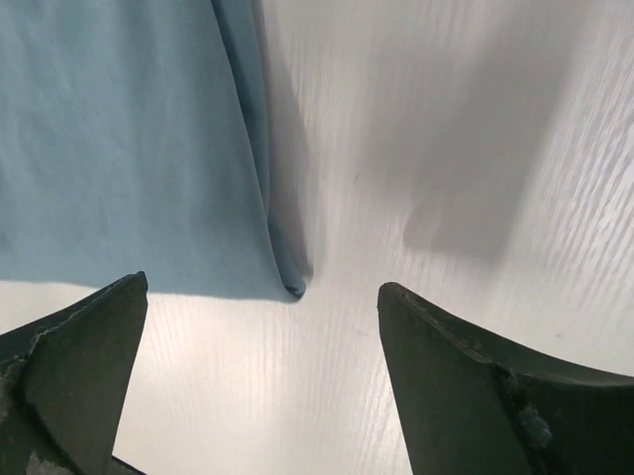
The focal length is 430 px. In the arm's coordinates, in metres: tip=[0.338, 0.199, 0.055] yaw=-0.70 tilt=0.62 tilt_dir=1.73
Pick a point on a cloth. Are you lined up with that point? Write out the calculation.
Cloth: at (17, 104)
Where the gripper would land if it went straight down: (307, 239)
Error right in the picture ~ -0.157 m
Error up in the picture ~ 0.043 m
Picture right, in the arm's axes = (cos(yaw), sin(yaw)) = (cos(-0.70), sin(-0.70)) = (0.765, -0.644)
Picture up, in the arm's axes = (-sin(yaw), cos(yaw)) = (0.644, 0.765)
Move = error right * picture right + error up * picture up = -0.157 * (0.765, -0.644) + 0.043 * (0.644, 0.765) = (-0.092, 0.134) m
Target = tip + move = (0.338, 0.199) + (-0.092, 0.134) = (0.246, 0.333) m
Distance to move = sqrt((-0.092)**2 + 0.134**2) = 0.163 m
Lined up (within 0.02 m)? 0.163 >= 0.02, so no
